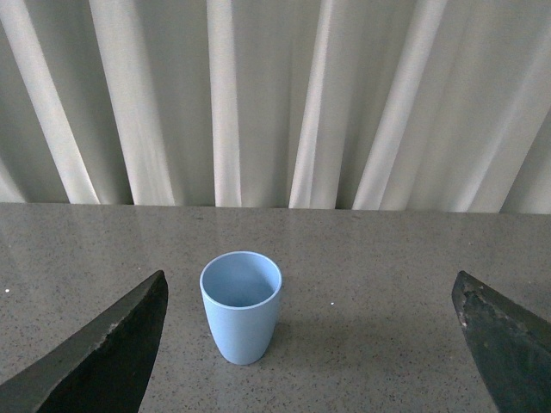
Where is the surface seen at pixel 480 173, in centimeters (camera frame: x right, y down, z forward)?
(36.2, -6.8, 60.1)

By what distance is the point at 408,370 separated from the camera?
14.44 inches

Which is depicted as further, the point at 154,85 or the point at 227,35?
the point at 154,85

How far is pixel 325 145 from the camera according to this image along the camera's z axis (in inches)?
21.91

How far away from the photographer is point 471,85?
0.53m

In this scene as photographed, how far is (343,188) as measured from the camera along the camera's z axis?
2.109ft

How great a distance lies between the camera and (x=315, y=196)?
0.62 meters

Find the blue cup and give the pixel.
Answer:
(242,306)

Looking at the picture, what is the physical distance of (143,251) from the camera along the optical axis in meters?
0.52

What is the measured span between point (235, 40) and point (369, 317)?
40.3 centimetres

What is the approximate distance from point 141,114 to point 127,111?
2.1cm

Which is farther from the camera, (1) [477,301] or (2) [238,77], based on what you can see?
(2) [238,77]

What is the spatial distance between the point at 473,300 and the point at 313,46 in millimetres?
478

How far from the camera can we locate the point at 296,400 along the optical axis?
0.34 metres

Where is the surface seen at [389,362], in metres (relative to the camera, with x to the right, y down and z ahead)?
(0.125, 0.166, 0.374)

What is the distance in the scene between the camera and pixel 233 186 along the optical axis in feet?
2.00

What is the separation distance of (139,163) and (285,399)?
43.3 cm

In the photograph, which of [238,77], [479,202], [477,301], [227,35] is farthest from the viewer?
[479,202]
